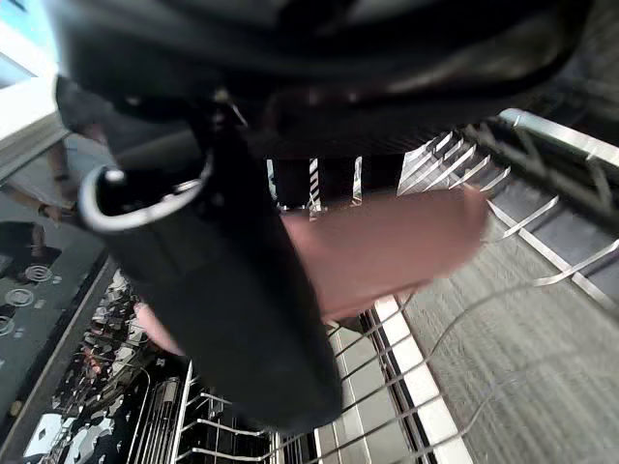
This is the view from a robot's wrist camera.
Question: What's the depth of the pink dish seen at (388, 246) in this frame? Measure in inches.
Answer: 3in

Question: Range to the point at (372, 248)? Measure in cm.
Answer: 8cm

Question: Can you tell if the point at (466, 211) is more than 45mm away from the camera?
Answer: yes

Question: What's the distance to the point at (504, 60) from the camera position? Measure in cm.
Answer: 5cm

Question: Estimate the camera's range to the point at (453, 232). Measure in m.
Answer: 0.08m

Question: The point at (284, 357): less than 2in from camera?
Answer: no

